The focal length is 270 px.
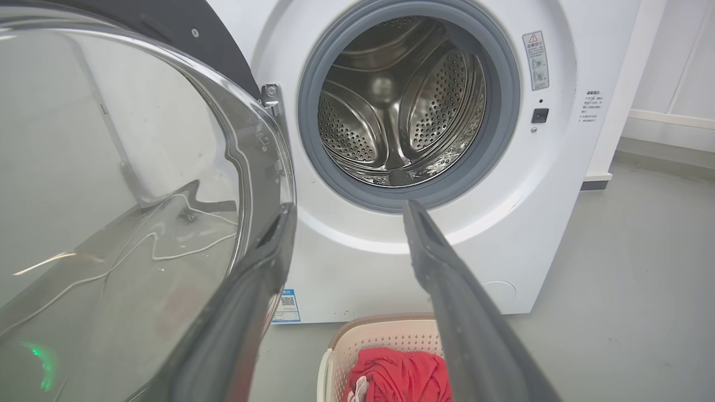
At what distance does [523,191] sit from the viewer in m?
0.47

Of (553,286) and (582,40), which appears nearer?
(582,40)

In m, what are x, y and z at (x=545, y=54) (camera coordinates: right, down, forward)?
(0.270, -0.199, 0.377)

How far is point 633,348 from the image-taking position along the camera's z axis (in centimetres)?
55.5

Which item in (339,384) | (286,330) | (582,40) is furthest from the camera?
(286,330)

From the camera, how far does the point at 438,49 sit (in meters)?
0.72

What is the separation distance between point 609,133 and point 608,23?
36.69 inches

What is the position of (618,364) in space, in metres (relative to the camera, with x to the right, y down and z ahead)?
(0.544, 0.354, 0.529)

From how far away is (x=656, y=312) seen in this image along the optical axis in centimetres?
61.9

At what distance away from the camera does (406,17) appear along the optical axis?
15.00 inches

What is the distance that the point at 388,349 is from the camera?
499 mm

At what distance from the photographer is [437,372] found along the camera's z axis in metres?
0.47

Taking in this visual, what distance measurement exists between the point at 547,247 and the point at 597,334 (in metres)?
0.29

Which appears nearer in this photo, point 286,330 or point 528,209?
point 528,209

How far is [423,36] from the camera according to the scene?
697 millimetres

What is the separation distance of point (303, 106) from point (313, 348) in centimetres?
51.4

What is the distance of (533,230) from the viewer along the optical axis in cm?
50.1

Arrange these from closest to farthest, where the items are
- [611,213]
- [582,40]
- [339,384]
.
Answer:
[582,40]
[339,384]
[611,213]

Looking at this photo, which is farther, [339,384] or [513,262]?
[513,262]

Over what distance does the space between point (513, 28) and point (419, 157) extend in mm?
510

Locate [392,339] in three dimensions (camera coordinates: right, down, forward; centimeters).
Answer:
(7.0, 27.7, 51.6)

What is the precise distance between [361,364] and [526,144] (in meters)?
0.47

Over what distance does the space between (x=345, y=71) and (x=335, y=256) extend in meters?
0.50
